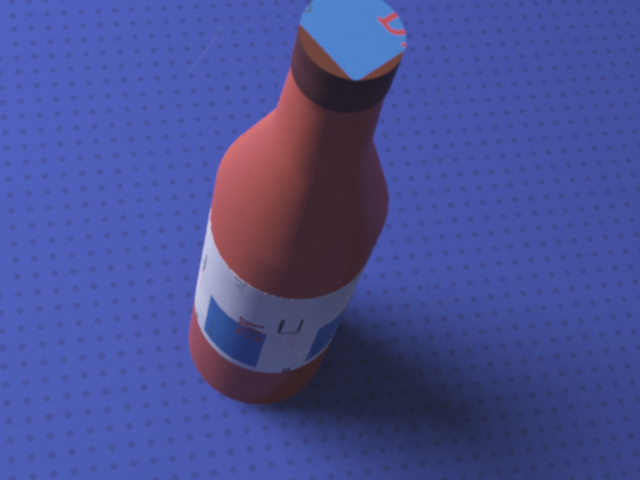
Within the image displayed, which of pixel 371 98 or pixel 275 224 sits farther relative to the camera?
pixel 275 224

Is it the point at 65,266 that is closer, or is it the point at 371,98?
the point at 371,98

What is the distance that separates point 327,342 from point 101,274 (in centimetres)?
11.4

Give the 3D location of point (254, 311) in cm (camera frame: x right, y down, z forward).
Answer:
(-2.4, 2.6, 44.7)

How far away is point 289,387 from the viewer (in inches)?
20.59

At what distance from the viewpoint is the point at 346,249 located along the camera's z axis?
1.345 ft

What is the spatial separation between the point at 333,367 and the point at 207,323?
81 mm

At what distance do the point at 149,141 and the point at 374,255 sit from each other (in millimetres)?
118

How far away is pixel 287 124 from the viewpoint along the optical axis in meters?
0.370

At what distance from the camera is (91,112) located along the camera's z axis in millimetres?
584

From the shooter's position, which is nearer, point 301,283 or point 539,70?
point 301,283

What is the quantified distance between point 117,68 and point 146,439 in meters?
0.184

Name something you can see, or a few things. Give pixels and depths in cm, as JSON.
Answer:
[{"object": "bottle", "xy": [297, 209], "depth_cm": 39.3}]

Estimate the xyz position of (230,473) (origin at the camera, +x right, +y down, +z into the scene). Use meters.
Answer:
(-0.037, 0.098, 0.519)

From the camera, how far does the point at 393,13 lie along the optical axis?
1.140 feet

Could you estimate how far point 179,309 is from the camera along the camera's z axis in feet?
1.796

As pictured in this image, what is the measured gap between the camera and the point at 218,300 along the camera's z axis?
461 mm

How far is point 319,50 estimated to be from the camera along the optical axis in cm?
33.8
